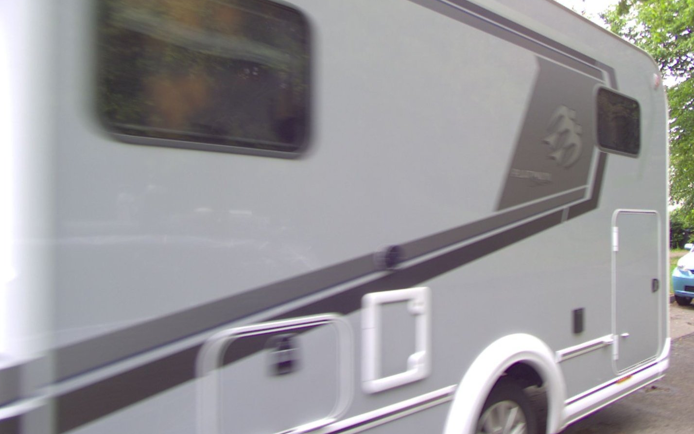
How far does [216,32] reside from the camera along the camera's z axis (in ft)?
5.40

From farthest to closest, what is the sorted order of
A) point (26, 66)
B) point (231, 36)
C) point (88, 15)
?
point (231, 36), point (88, 15), point (26, 66)

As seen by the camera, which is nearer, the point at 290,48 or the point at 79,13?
the point at 79,13

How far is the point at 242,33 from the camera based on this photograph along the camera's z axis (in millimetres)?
1693

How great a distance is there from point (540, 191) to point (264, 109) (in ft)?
5.43

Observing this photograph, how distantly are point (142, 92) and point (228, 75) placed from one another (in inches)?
14.9

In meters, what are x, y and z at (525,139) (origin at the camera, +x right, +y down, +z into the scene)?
(0.98, -0.41, 2.56)

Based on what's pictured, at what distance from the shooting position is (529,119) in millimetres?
2563

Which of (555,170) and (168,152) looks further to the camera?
(555,170)

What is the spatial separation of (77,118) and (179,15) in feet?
1.64

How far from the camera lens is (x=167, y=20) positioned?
5.16ft

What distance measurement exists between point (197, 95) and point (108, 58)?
347 millimetres

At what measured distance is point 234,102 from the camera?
1.81 metres

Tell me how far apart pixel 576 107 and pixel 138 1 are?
2.45 meters

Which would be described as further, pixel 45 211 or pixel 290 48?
pixel 290 48

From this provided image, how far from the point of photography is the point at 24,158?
1287mm

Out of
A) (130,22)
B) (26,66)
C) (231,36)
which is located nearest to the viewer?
(26,66)

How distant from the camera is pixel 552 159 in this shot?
2711 mm

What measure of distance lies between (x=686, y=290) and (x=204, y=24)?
962cm

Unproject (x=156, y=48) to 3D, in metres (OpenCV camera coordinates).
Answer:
(-0.60, -0.52, 1.60)

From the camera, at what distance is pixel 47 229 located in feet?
4.23

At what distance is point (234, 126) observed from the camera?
165 cm

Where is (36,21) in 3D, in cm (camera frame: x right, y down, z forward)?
(-78, -47, 129)
